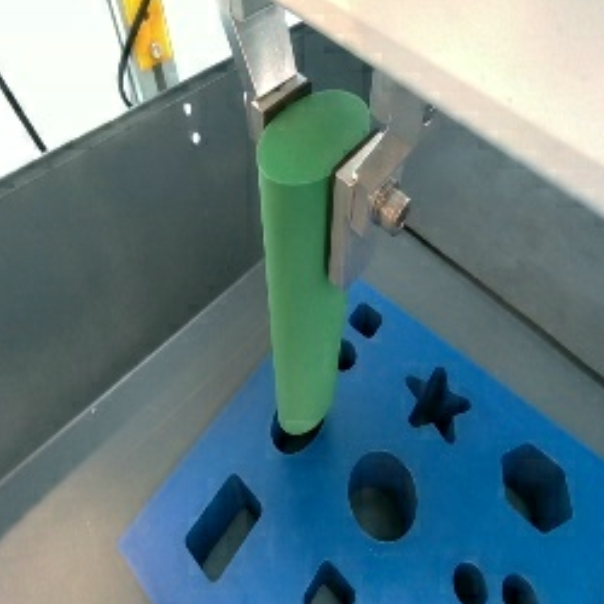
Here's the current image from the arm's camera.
Please report the distance between the lens and the spot at pixel x=56, y=506.
[A] 561 mm
[B] 398 mm
[C] 201 mm
[D] 283 mm
Answer: D
Please report the distance between the lens and the spot at pixel x=527, y=549.
[A] 620 mm
[B] 1042 mm
[C] 220 mm
[D] 369 mm
Answer: C
Please report the distance between the lens and the spot at pixel x=148, y=593.
[A] 454 mm
[B] 976 mm
[C] 211 mm
Answer: C
Please report the distance between the lens and the spot at pixel x=561, y=315.
[A] 344 mm
[B] 624 mm
Answer: A
